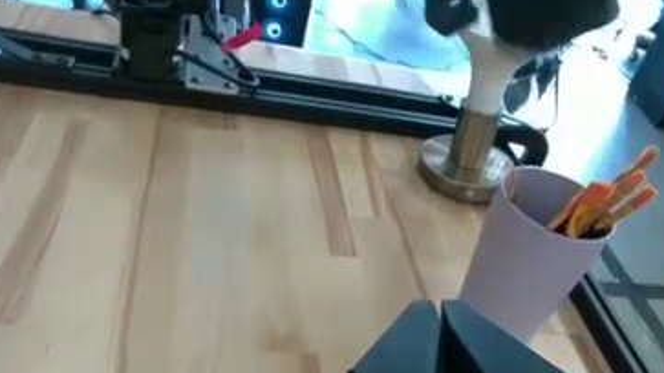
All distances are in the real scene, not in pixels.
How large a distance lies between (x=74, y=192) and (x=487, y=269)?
1.032 ft

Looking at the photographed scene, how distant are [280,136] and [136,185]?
0.161 metres

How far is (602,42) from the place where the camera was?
4091mm

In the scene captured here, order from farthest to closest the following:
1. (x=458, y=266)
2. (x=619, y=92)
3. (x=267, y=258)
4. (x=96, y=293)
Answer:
(x=619, y=92) → (x=458, y=266) → (x=267, y=258) → (x=96, y=293)

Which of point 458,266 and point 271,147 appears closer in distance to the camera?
point 458,266

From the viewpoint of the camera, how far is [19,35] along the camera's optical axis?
2.013 ft

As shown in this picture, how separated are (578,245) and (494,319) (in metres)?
0.084

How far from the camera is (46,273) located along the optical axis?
1.321ft

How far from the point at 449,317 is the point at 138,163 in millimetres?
464

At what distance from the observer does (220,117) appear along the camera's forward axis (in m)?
0.609

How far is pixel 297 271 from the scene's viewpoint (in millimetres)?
451

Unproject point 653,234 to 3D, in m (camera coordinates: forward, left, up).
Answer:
(2.279, -1.308, -0.195)

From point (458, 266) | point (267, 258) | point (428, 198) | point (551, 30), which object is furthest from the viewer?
point (428, 198)

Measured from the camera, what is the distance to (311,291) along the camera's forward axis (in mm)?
436

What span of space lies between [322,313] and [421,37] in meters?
3.060

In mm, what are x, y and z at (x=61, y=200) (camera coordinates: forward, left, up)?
(462, 198, -11)

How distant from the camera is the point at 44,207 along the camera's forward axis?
1.487 ft

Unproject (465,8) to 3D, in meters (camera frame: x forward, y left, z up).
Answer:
(0.332, -0.075, 0.099)

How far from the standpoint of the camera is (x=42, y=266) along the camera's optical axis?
0.407 meters

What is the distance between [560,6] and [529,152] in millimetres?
435

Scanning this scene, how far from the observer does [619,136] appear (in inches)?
118.86

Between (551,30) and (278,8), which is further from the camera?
(278,8)

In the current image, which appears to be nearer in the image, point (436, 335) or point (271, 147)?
point (436, 335)
